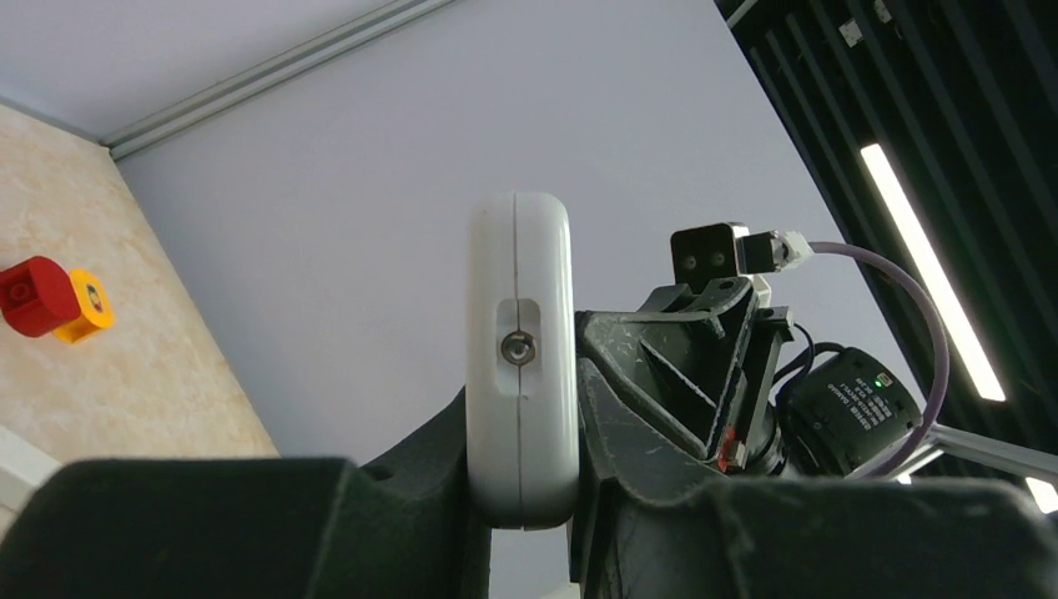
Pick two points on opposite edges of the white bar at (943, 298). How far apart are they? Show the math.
True size ≈ 120.2 cm
Edge pixels: (867, 146), (994, 400)
Size in the image = √((994 - 867)² + (400 - 146)²) = 284 px
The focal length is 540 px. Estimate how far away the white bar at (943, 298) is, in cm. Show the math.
Distance from the camera = focal length × true size / size in the image = 540 × 120.2 / 284 = 228.5 cm
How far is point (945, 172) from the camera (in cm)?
190.0
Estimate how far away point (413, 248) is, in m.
0.835
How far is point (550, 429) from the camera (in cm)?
8.4
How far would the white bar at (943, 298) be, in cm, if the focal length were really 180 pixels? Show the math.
Distance from the camera = focal length × true size / size in the image = 180 × 120.2 / 284 = 76.2 cm
